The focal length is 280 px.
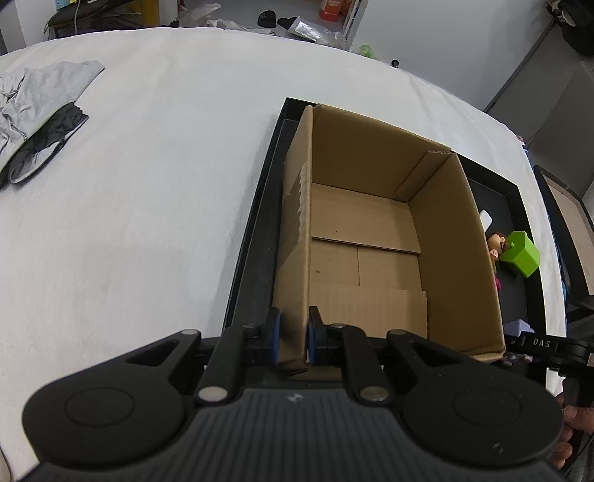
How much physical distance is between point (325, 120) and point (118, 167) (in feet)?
0.778

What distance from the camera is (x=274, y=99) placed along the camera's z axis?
0.352 meters

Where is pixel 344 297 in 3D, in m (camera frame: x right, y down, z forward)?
(0.043, 0.042, 0.232)

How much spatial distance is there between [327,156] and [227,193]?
106 millimetres

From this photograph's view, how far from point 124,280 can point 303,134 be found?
20.1 cm

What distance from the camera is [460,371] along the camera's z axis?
0.201 feet

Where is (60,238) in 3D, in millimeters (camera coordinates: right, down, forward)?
(-249, -10, 218)

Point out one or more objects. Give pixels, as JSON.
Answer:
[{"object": "black tray", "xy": [256, 223]}]

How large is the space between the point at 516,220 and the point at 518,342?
0.821 ft

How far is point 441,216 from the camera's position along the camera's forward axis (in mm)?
240

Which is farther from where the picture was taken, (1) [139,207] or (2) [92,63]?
(2) [92,63]

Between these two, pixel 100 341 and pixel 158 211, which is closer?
pixel 100 341

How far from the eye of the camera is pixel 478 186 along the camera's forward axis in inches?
14.33

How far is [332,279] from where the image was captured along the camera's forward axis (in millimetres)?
243

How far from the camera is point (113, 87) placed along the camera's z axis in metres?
0.326

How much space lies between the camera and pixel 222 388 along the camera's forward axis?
61mm

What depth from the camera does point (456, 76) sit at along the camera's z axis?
1117mm

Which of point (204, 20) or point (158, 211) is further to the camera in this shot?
point (204, 20)
